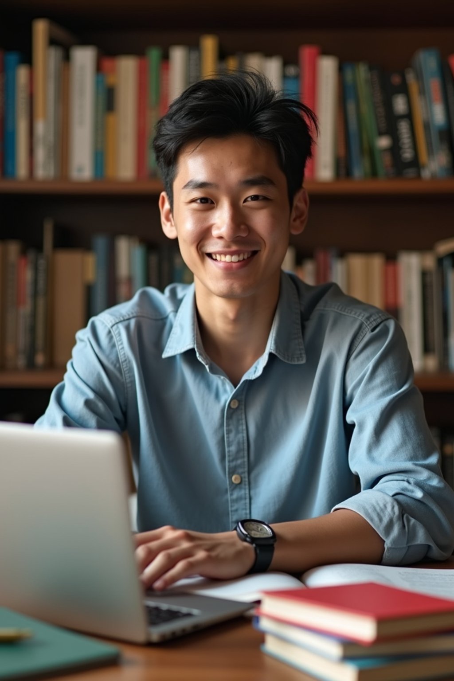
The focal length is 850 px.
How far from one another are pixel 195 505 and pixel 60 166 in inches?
45.0

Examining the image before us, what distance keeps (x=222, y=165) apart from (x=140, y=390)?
1.37 ft

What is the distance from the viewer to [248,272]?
1.51 m

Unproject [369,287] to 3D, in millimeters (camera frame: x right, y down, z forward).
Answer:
(389, -143, 2305)

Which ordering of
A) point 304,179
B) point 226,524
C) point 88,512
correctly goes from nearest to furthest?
1. point 88,512
2. point 226,524
3. point 304,179

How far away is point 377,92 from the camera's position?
2219mm

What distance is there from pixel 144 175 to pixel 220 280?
33.3 inches

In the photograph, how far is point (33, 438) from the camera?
76 cm

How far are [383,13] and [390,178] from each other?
479mm

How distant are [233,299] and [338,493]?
394 mm

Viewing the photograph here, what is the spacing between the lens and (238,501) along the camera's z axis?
1.48m

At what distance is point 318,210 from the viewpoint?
245 centimetres

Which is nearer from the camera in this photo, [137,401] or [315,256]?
[137,401]

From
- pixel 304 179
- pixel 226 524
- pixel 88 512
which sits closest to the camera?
pixel 88 512

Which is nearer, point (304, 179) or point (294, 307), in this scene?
point (294, 307)

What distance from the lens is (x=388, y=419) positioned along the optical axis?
4.42 feet

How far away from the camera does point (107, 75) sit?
2.26 meters

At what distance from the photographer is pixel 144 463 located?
1.50 m

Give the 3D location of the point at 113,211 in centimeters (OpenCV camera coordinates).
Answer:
(-34, -38, 250)

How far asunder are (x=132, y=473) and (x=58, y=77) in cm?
106

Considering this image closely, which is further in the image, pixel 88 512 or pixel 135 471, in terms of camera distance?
pixel 135 471

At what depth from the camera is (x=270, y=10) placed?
2.29 m

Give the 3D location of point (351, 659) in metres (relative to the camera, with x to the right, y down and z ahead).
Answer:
(0.10, 0.26, 0.69)
